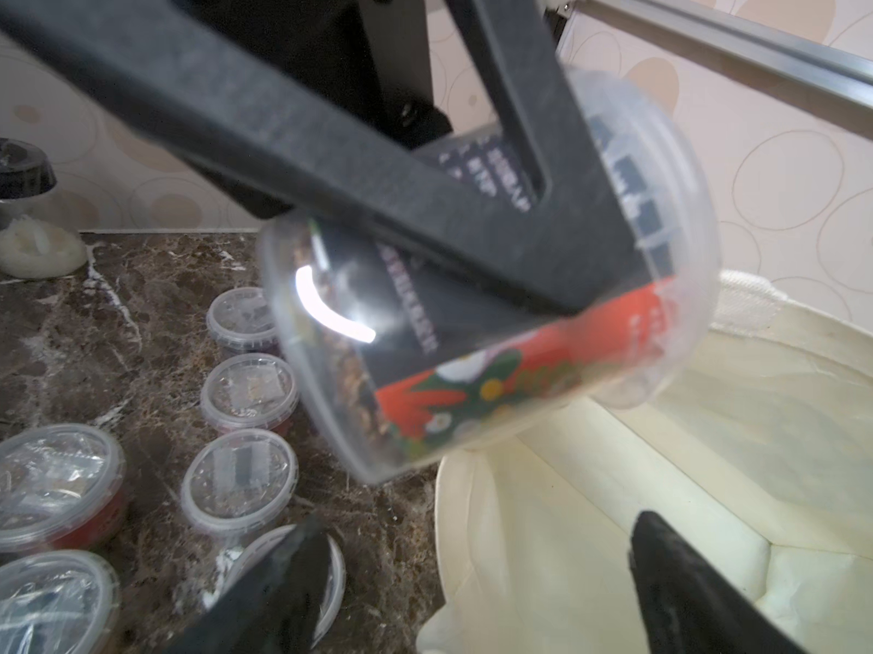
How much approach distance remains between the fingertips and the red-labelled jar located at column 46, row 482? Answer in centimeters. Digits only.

9

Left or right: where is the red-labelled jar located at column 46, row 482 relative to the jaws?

left

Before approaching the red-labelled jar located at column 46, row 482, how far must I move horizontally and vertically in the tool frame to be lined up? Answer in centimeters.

left 26, then down 9

